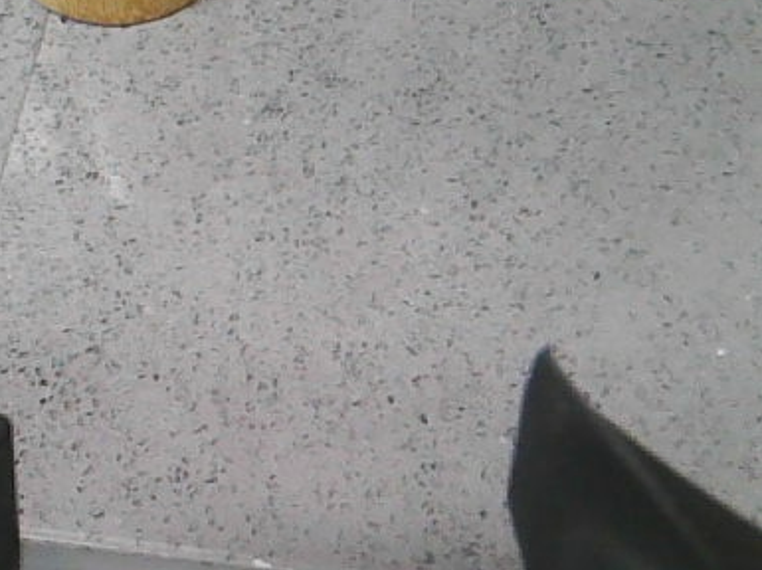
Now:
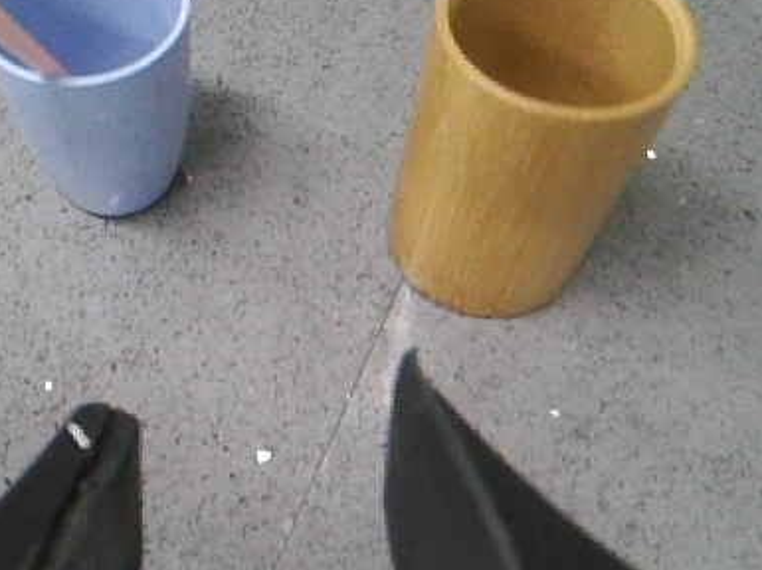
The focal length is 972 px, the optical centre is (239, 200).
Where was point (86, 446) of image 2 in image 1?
on the gripper
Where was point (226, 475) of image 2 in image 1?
out of view
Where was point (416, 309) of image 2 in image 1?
[71, 34]
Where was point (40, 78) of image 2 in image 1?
out of view
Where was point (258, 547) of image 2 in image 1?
out of view
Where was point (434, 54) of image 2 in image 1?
out of view
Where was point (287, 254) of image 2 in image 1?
out of view
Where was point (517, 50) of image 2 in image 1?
out of view
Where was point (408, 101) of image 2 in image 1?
out of view
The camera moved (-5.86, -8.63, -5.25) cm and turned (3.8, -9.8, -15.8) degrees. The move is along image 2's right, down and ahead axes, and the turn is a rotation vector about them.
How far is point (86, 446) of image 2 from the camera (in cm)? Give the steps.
Match in image 1: it moves with the camera, so can't triangulate
Depth by eye ≈ 9.9 cm
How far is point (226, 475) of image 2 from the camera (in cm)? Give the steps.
Match in image 1: out of view, so can't triangulate
Depth by eye ≈ 36.4 cm
